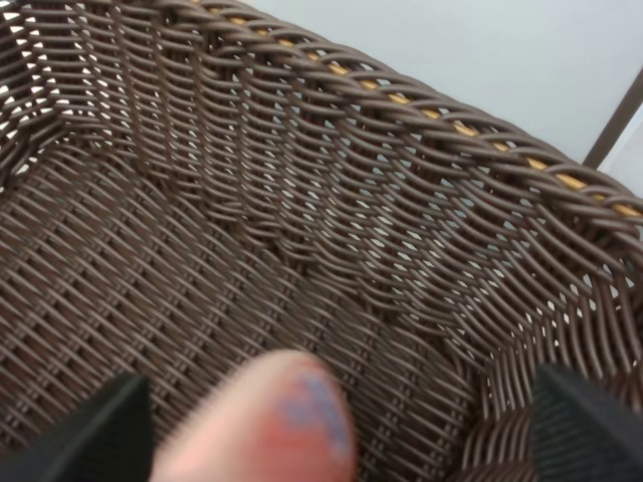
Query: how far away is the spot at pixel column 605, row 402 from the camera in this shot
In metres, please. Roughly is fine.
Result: 0.10 m
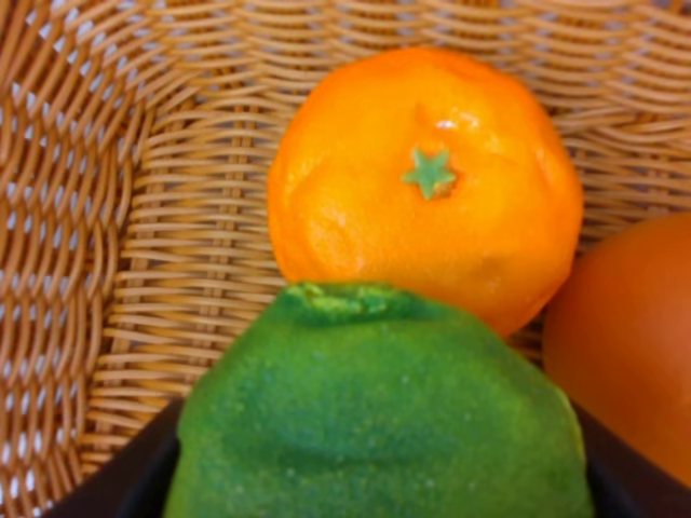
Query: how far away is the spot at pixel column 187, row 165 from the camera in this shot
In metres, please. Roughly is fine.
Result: 0.20 m
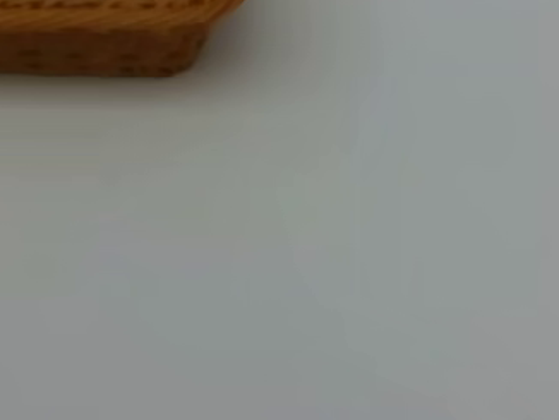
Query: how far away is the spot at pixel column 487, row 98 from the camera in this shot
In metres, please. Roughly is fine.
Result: 0.55 m
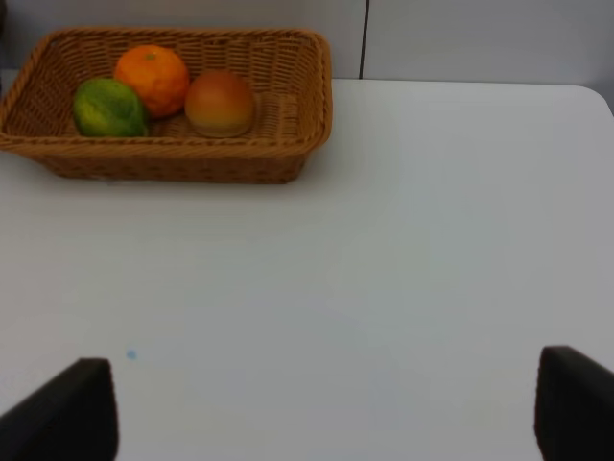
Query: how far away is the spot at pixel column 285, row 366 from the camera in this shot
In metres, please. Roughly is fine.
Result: 0.42 m
